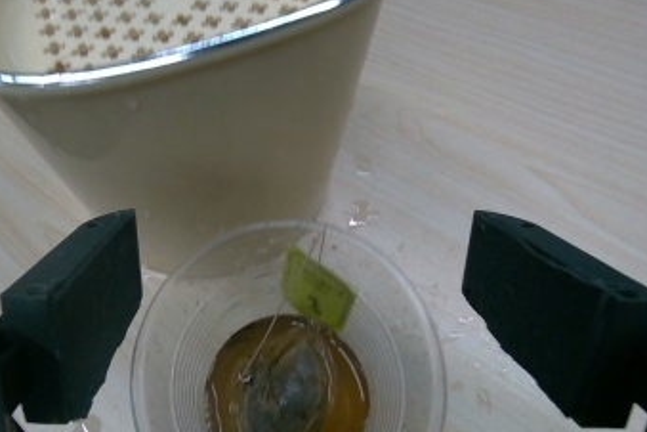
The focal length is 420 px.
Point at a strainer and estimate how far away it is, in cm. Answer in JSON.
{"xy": [170, 79], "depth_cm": 10.3}
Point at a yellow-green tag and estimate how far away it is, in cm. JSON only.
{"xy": [317, 293], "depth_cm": 19.0}
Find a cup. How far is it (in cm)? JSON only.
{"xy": [222, 293], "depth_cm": 19.2}
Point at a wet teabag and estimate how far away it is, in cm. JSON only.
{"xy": [283, 390], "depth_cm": 14.6}
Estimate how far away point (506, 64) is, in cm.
29.1
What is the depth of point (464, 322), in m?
0.189
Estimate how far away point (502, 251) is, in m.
0.083
